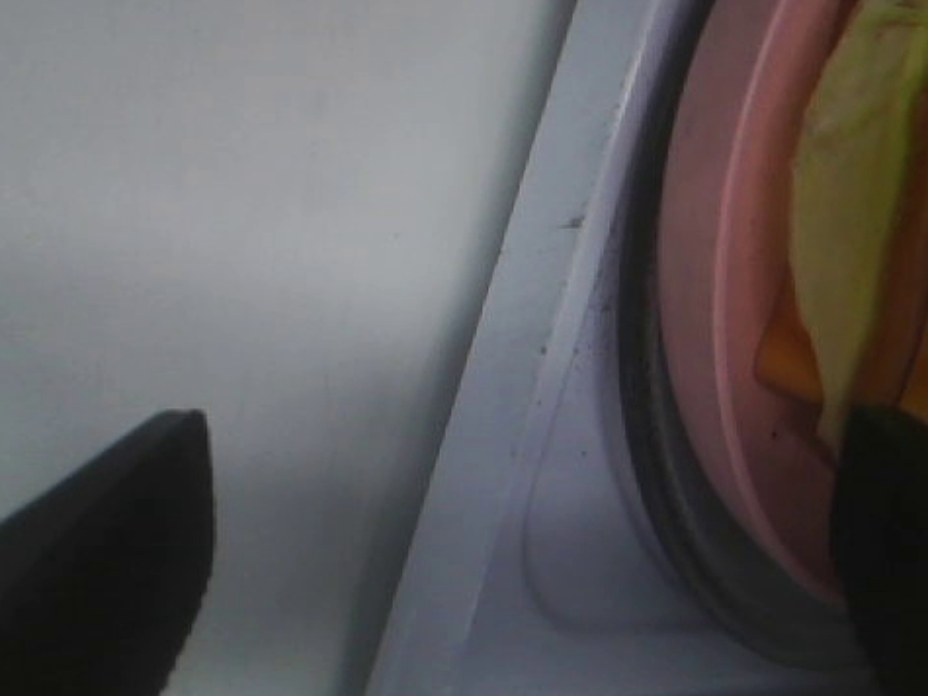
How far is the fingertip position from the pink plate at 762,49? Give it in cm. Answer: 9.8
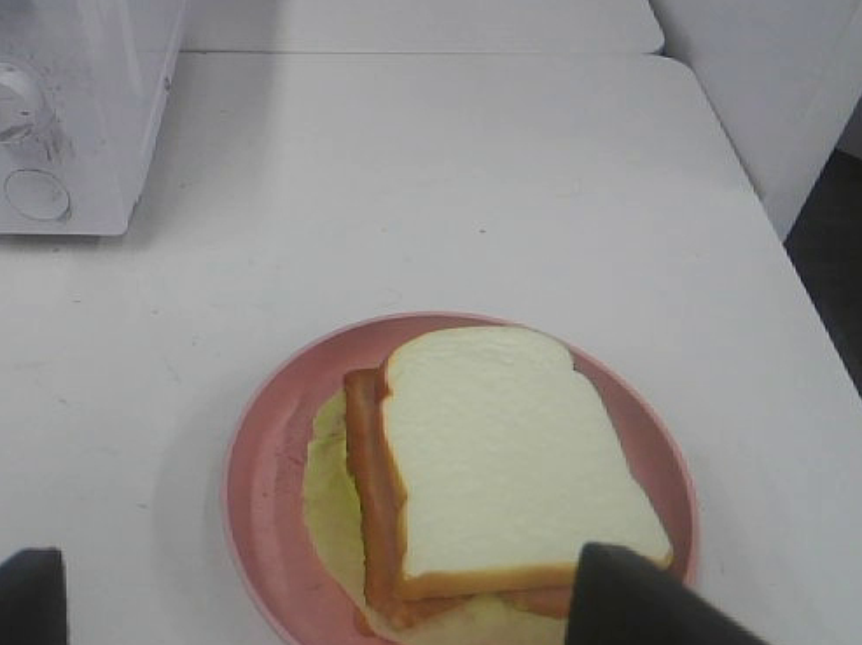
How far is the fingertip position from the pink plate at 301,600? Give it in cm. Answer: 25.9
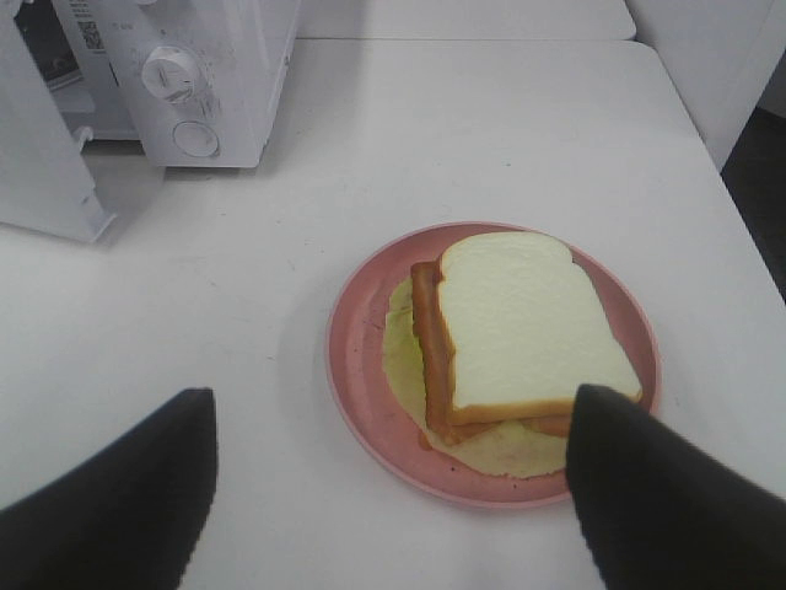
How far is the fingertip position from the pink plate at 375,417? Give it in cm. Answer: 26.1
